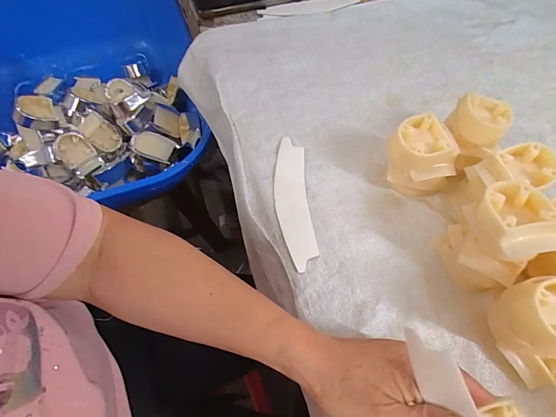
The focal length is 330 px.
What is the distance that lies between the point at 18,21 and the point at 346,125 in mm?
771

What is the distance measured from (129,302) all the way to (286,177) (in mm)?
196

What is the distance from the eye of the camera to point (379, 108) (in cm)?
42.0

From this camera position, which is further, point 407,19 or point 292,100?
point 407,19

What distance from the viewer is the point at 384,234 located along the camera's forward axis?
343 millimetres

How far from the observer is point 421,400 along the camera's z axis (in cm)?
21.6

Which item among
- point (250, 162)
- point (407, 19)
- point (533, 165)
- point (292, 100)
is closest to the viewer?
point (533, 165)

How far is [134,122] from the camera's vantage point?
1.844ft

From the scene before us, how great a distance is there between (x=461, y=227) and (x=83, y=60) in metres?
0.874

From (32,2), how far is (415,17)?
0.771m

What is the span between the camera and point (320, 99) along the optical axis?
0.425 metres

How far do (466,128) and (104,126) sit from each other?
527 mm

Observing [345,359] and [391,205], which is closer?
[345,359]

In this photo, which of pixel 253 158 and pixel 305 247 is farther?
pixel 253 158

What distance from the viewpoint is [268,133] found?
396 mm

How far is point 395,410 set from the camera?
0.210 metres

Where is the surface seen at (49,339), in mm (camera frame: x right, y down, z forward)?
(-166, 96, 254)

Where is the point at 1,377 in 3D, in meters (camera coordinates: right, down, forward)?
(-0.157, 0.096, 0.199)

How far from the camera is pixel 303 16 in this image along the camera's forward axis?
1.620ft

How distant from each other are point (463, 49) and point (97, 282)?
544 mm

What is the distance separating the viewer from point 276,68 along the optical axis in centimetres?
44.4

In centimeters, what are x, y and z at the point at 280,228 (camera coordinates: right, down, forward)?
(0.4, 2.1, 34.4)

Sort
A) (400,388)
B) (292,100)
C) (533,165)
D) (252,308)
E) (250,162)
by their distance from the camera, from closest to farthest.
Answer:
1. (400,388)
2. (252,308)
3. (533,165)
4. (250,162)
5. (292,100)
